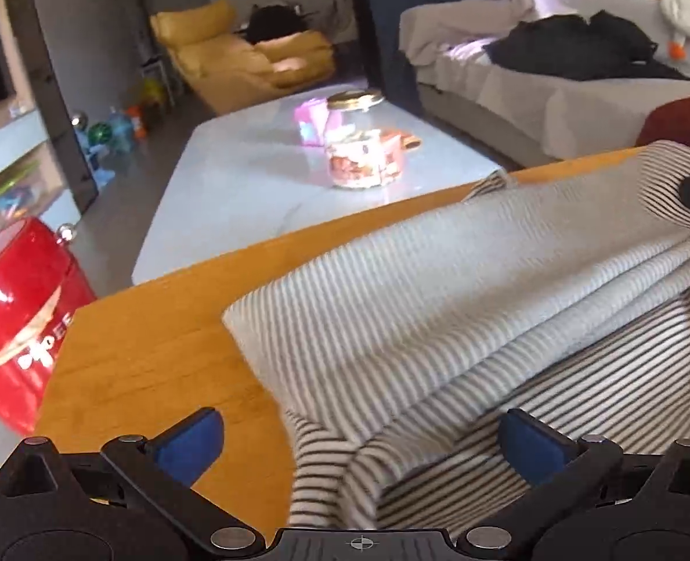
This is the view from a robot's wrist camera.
**Question:** Which one is less deep in the scene, the spot at pixel (562, 148) or the spot at pixel (484, 451)?
**Answer:** the spot at pixel (484, 451)

**Question:** What depth does the camera see the spot at pixel (350, 186) at in m?
**Answer:** ~0.693 metres

**Question:** In the actual world, the spot at pixel (510, 545) is how far from the spot at pixel (147, 81) in m?
**Answer:** ~5.036 metres

**Question:** So how far away from us is the spot at pixel (510, 545) in this picture in m?
**Answer:** ~0.056 metres

**Question:** What depth would a depth sensor at the camera report for the spot at pixel (97, 473) in m?
**Answer:** ~0.080 metres

**Question:** The spot at pixel (397, 54) nearer to the lens than the spot at pixel (147, 81)?
**Answer:** yes

**Question:** Can you measure the spot at pixel (350, 186) to the spot at pixel (562, 148) in m?
**Answer:** ~0.775 metres

**Question:** If you stretched a string from the spot at pixel (484, 451) straight to the spot at pixel (97, 473), how long would it be in m?
**Answer:** ~0.123 metres

